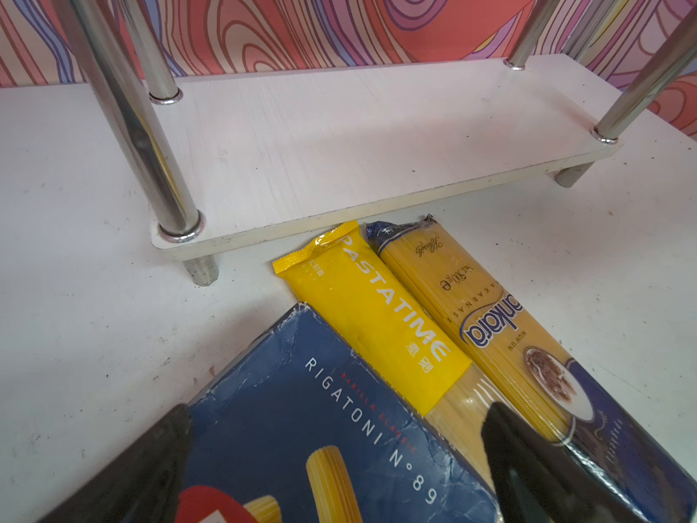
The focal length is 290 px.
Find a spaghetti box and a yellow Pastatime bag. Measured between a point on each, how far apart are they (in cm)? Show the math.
Spaghetti box: pixel (312, 445), depth ≈ 14.5 cm
Yellow Pastatime bag: pixel (338, 276), depth ≈ 24.3 cm
Gap across the image ≈ 7.3 cm
Depth gap = 24.3 - 14.5 = 9.8 cm
Straight-line distance = √(gap across the image² + depth gap²) = √(7.3² + 9.8²) = 12.2 cm
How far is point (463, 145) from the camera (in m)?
0.301
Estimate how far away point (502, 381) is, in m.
0.215
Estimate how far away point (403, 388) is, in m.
0.200
